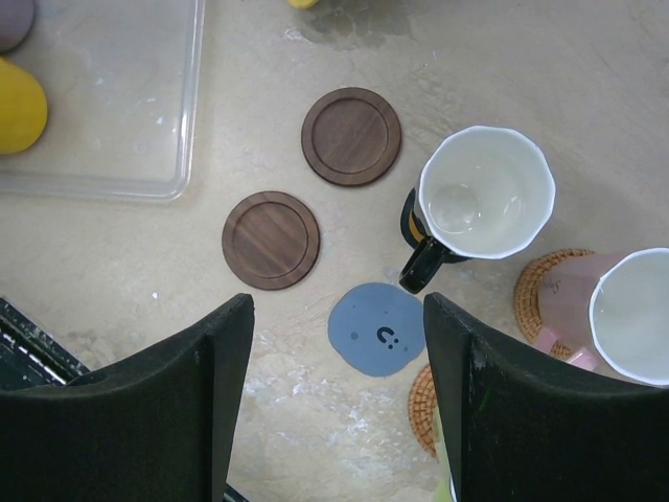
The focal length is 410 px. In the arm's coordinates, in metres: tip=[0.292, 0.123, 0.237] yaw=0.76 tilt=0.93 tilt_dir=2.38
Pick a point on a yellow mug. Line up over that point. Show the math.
Yellow mug: at (24, 109)
Going straight down, the gripper lands at: (356, 282)
Error right in the image ≈ -0.290 m
Error up in the image ≈ 0.153 m
Image right, in the arm's axes = (cos(yaw), sin(yaw)) = (cos(0.76), sin(0.76)) = (0.725, 0.689)
Image up, in the arm's axes = (-sin(yaw), cos(yaw)) = (-0.689, 0.725)
Move = error right * image right + error up * image up = -0.290 * (0.725, 0.689) + 0.153 * (-0.689, 0.725) = (-0.316, -0.089) m
Goal = tip + move = (0.292, 0.123) + (-0.316, -0.089) = (-0.024, 0.034) m
Distance to move = sqrt((-0.316)^2 + (-0.089)^2) = 0.328 m
Lined up to begin with (within 0.02 m)? 0.328 >= 0.02, so no
